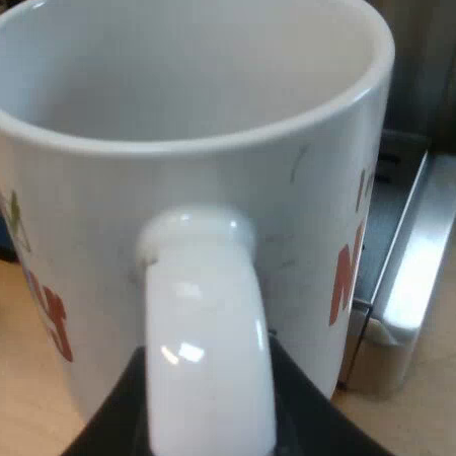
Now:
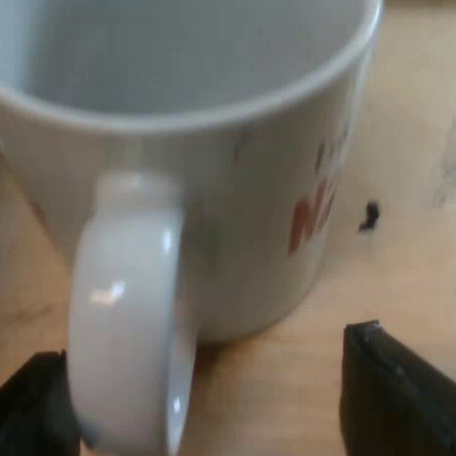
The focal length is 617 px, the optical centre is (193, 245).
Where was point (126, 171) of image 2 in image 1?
moved
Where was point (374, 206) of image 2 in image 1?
out of view
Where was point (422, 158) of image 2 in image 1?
out of view
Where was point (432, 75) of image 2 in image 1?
out of view
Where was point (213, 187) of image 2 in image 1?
moved
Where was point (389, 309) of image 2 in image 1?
out of view
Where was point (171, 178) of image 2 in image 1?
moved
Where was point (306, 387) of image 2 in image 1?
out of view
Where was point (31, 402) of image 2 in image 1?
on the gripper
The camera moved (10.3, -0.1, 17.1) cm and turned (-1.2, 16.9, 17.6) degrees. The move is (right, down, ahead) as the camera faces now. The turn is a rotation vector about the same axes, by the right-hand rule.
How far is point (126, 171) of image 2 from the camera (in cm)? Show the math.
Match in image 1: it moved, so can't triangulate
Depth ≈ 10.6 cm
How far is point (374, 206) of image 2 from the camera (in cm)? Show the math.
Match in image 1: out of view, so can't triangulate
Depth ≈ 20.1 cm
